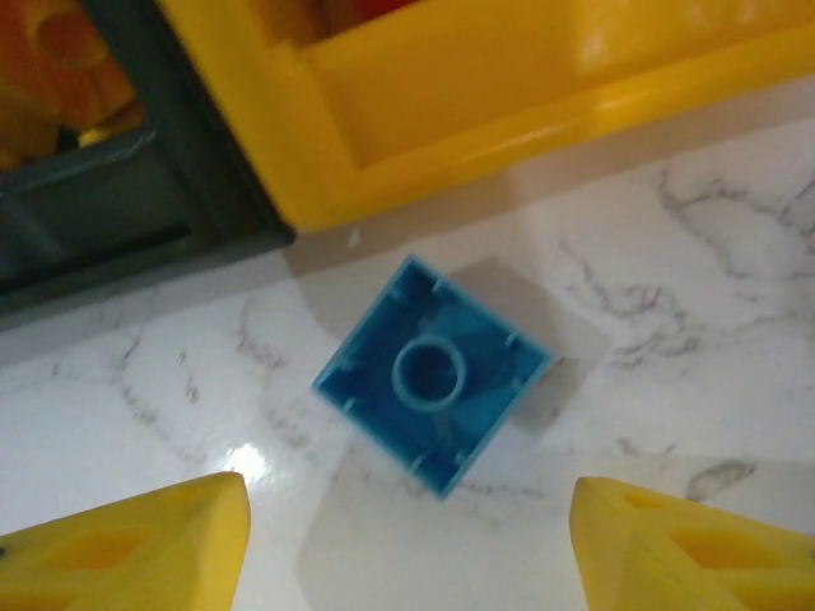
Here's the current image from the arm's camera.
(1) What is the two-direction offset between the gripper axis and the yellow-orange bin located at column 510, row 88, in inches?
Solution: 0.6 in to the right / 2.8 in up
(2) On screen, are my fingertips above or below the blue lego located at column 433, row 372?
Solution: below
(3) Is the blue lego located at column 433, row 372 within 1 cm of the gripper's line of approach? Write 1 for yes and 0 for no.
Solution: 0
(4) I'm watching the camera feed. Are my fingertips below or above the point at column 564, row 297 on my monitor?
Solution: below
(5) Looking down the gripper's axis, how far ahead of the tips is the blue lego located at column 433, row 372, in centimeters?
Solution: roughly 1.2 cm
